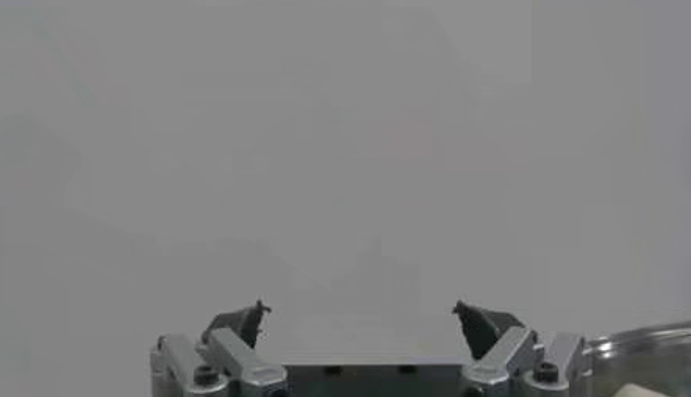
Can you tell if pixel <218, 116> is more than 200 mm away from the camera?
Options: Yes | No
Yes
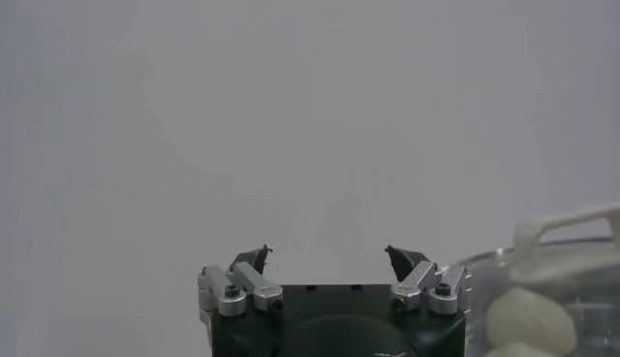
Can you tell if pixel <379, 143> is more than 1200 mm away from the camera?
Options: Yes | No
No
